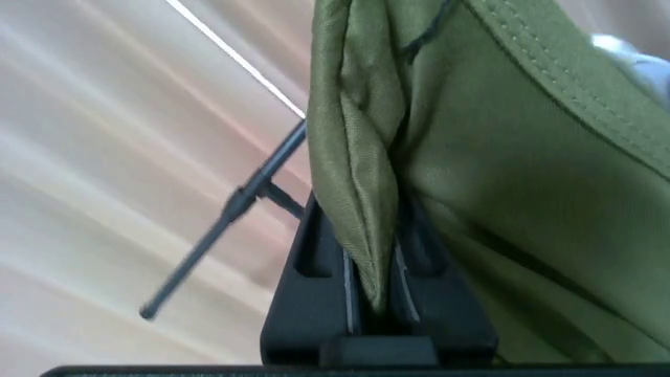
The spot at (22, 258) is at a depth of 81.8 centimetres.
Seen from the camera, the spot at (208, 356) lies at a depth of 100.6 centimetres.
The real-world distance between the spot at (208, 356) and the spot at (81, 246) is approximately 47.4 centimetres.
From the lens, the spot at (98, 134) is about 71.2 centimetres away.
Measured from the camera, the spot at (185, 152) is 75.3 centimetres away.
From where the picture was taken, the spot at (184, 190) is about 78.6 centimetres away.
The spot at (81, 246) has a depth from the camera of 82.0 centimetres.
